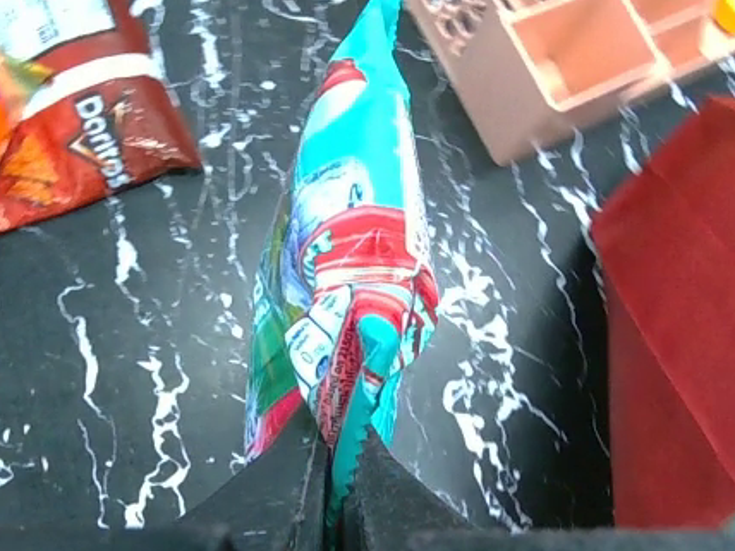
**Let me know the depth of the brown packet at (66, 86). (in cm) A rough figure will do.**
42 centimeters

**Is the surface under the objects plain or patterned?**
Patterned

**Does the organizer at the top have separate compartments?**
Yes, it is divided into several compartments.

**Tell me how far it is between the surface at (557, 323) and the brown packet at (66, 86). (in cm) A rough figure will do.**
36 centimeters

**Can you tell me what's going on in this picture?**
A gripper holds a crinkled turquoise and red packet above a black surface with white marble-like veins, with a Doritos bag, a pinkish-beige compartmented organizer and a dark red object around it.

